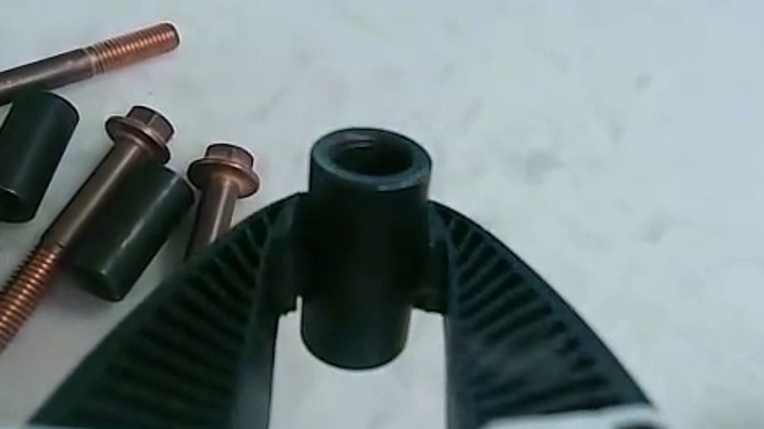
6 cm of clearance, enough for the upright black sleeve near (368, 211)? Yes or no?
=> Yes.
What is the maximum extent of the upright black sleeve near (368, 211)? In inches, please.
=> Probably 1.7 in.
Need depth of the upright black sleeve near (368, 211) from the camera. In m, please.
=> Its depth is about 0.119 m.
